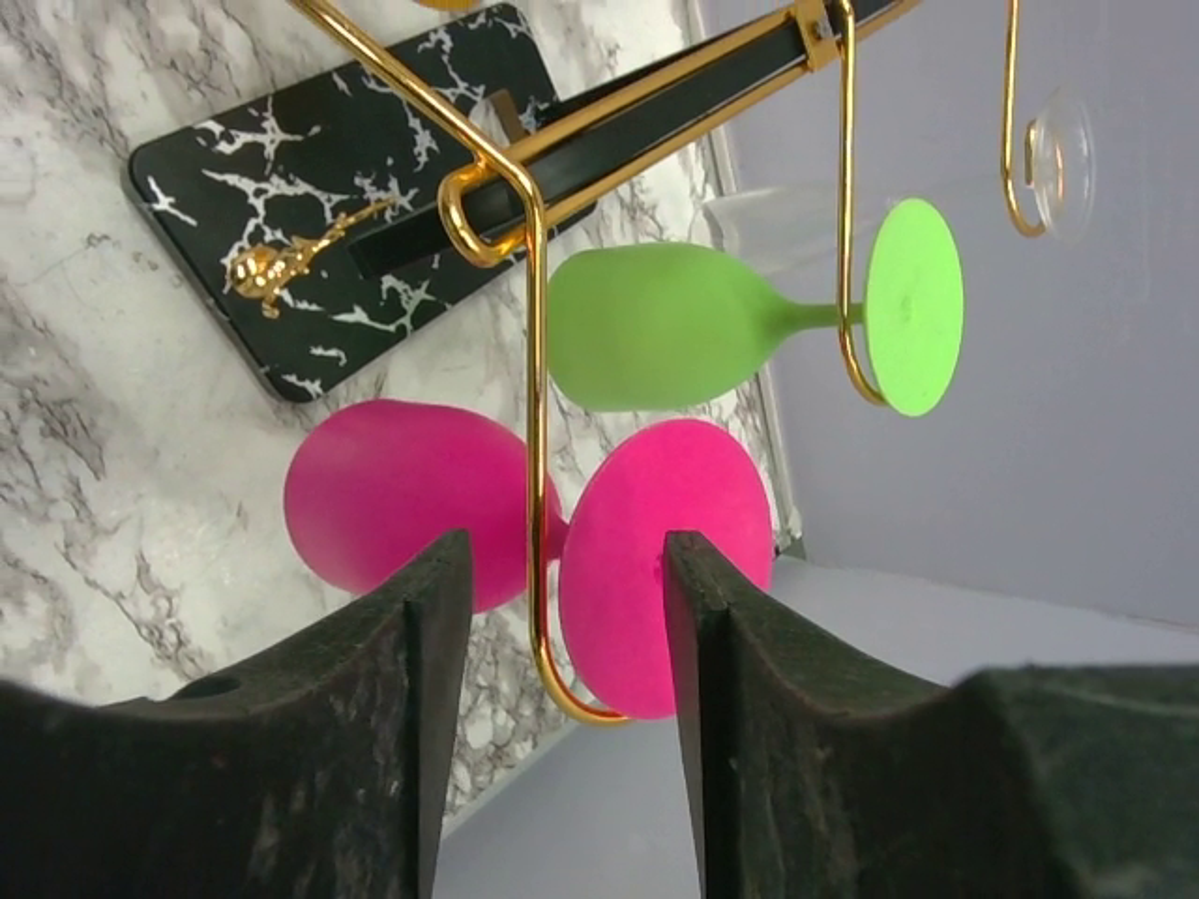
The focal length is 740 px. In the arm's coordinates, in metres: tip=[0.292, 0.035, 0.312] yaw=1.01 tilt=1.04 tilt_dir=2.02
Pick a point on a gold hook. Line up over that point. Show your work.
Gold hook: at (1031, 229)
Where the gripper would land: (181, 462)
Gap right in the picture ~ 0.277 m
Gap up in the picture ~ 0.108 m
Picture right, in the arm's axes = (cos(yaw), sin(yaw)) = (cos(1.01), sin(1.01)) = (0.532, 0.847)
Picture up, in the arm's axes = (-sin(yaw), cos(yaw)) = (-0.847, 0.532)
Move = gap right * picture right + gap up * picture up = 0.277 * (0.532, 0.847) + 0.108 * (-0.847, 0.532) = (0.056, 0.292) m
Goal = tip + move = (0.292, 0.035) + (0.056, 0.292) = (0.348, 0.327) m
Distance to move = sqrt(0.056**2 + 0.292**2) = 0.297 m
Lined up to begin with (within 0.02 m)? 0.297 >= 0.02, so no
